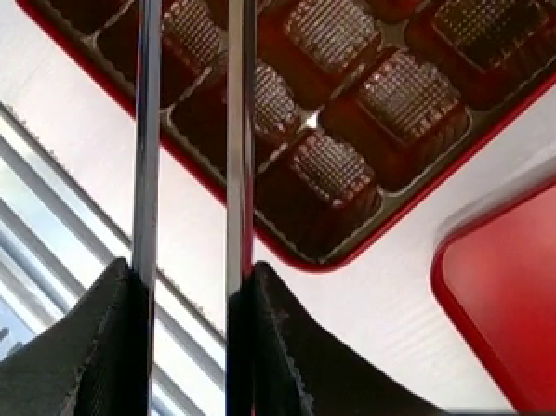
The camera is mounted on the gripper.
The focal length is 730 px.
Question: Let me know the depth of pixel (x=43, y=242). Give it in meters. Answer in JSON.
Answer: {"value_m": 0.389}

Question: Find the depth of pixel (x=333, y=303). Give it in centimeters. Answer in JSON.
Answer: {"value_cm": 35.1}

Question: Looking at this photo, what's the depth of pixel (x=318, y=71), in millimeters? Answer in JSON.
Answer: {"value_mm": 273}

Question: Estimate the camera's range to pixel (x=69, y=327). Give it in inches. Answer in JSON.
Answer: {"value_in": 4.1}

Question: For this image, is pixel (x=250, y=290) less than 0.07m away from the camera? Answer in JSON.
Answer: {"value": false}

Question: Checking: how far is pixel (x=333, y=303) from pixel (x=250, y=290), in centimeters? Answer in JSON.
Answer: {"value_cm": 22.2}

